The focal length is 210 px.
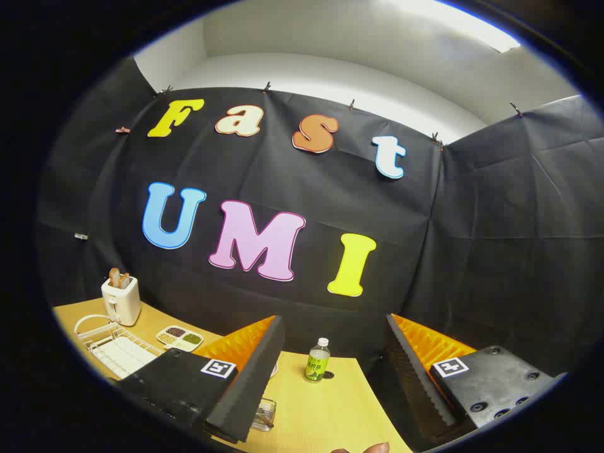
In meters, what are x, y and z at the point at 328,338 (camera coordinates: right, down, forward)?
(0.094, 0.548, 0.753)

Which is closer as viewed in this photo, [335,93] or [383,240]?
[383,240]

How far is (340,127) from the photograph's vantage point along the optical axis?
915 mm

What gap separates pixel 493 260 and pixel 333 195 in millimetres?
700

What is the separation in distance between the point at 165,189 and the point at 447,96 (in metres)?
2.287

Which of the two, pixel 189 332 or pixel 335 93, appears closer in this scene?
pixel 189 332

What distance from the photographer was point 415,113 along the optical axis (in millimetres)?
1067

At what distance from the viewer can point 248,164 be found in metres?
0.846

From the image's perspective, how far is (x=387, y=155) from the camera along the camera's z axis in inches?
35.22

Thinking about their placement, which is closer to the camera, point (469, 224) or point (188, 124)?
point (469, 224)

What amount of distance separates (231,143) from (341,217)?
0.644 metres

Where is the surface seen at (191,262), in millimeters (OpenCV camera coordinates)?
(-466, 162, 759)

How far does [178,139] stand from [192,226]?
0.542 m

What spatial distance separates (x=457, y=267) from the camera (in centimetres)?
62.5

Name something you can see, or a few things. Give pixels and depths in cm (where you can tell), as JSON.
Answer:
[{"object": "white toaster", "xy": [121, 299]}, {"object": "green-labelled bottle", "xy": [316, 360], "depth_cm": 44.3}, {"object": "white wire dish rack", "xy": [112, 349]}, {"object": "small clear basket", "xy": [263, 415]}, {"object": "wooden table", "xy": [333, 408]}]

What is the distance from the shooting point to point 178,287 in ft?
2.411

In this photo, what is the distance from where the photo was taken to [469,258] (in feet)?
1.897

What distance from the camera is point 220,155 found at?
2.759ft
